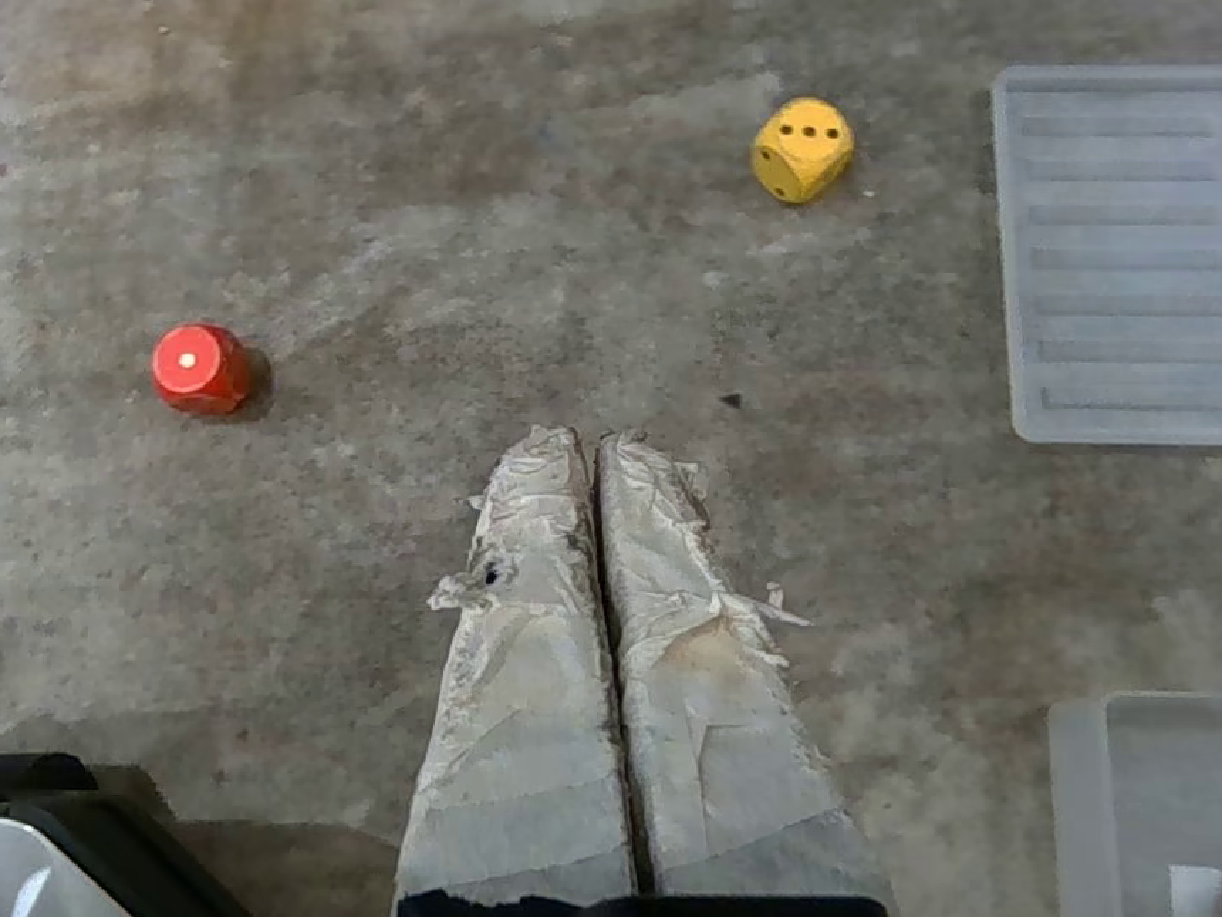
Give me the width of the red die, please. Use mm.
65
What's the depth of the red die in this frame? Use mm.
612
